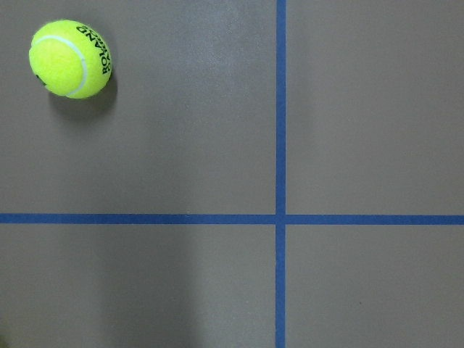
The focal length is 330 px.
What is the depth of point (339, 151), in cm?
34.9
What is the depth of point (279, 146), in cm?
34.7
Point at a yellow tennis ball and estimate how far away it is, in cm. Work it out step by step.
Location: (69, 57)
Edges: (62, 95), (79, 22)
Size in pixels = √((79 − 62)² + (95 − 22)²) = 75 px
Physical size ≈ 6.5 cm
Distance = focal length × physical size ÷ size in pixels = 330 × 6.5 ÷ 75 = 28.6 cm
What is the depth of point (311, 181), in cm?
34.6
